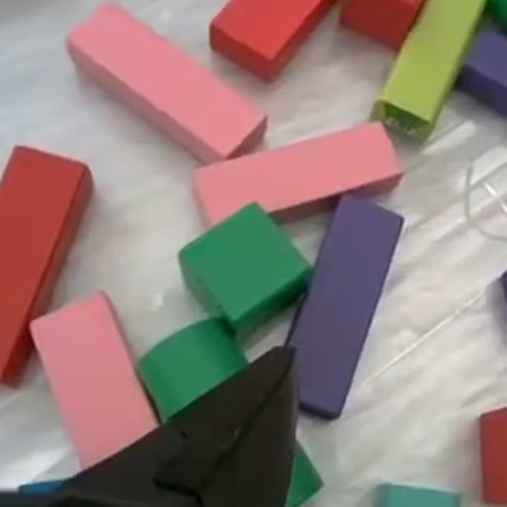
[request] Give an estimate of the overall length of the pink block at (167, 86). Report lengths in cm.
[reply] Approximately 8 centimetres.
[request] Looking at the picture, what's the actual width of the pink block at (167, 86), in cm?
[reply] Approximately 3 centimetres.
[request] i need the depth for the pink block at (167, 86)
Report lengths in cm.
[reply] Approximately 22 centimetres.
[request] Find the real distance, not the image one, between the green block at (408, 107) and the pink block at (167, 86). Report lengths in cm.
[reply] Approximately 9 centimetres.
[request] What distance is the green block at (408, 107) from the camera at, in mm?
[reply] Approximately 235 millimetres.
